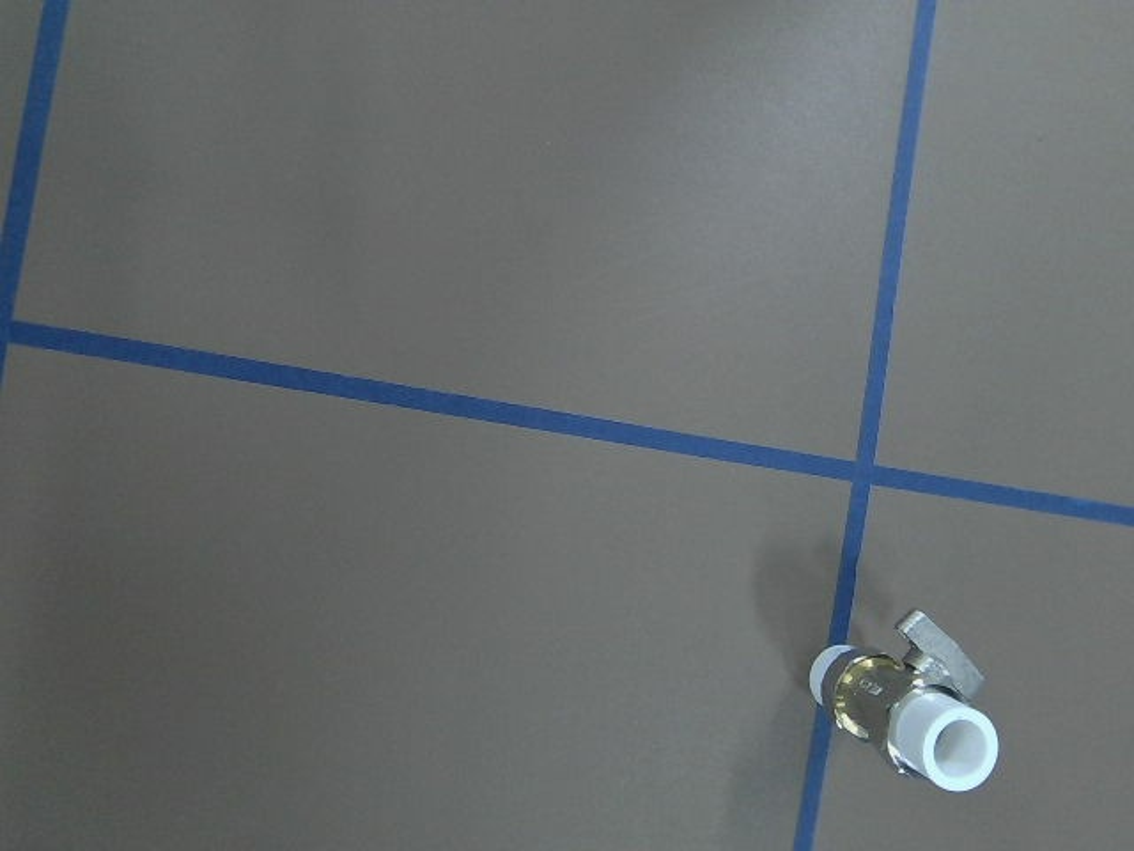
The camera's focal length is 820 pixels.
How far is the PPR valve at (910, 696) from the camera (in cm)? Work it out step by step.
Real size ≈ 8.0 cm
Edge pixels: (857, 647), (989, 770)
Size in the image = √((989 − 857)² + (770 − 647)²) = 180 px
Depth = focal length × real size ÷ size in the image = 820 × 8.0 ÷ 180 = 36.4 cm
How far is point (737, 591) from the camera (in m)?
0.40
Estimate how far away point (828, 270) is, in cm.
41.0
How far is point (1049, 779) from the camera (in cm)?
43.3
